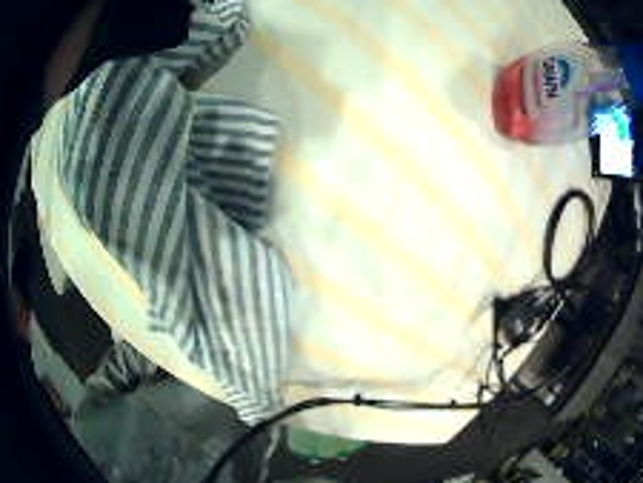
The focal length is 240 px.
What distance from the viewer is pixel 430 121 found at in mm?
176

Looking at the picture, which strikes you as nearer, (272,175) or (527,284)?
(272,175)

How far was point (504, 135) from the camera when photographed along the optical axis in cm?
17.8

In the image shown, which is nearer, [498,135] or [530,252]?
[498,135]

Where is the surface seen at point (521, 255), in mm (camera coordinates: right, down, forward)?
(261, 23, 231)

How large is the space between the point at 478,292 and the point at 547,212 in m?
0.157

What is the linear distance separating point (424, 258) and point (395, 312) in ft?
0.217

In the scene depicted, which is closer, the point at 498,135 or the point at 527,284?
the point at 498,135

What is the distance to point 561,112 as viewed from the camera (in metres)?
0.110

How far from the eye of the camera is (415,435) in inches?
13.45

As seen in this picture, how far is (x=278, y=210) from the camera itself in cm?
19.2

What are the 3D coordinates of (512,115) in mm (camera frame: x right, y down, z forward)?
(189, -131, 158)

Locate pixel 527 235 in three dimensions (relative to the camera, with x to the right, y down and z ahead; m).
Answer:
(0.264, -0.005, 0.222)

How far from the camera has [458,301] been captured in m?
0.239

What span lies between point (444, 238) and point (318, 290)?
0.438 ft

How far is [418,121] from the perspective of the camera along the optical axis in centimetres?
17.6

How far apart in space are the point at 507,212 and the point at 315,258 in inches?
8.69

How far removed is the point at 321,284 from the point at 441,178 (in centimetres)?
15.0

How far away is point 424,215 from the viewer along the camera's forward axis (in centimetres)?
20.2

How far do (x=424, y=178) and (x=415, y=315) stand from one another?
149 millimetres

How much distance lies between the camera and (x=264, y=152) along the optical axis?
167 millimetres
